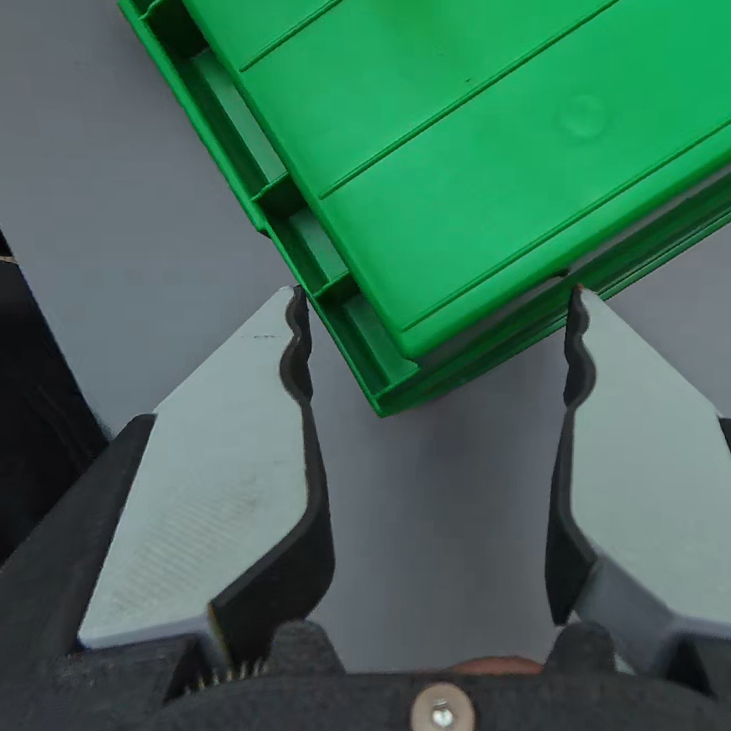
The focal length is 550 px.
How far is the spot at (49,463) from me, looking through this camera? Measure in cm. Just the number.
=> 22.7
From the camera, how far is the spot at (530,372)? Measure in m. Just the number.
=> 0.209
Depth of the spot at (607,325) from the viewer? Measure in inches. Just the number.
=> 4.3
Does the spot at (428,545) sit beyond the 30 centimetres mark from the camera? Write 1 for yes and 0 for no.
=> 0
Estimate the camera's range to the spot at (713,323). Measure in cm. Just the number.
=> 19.0
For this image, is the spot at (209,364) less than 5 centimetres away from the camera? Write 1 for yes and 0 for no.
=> 0
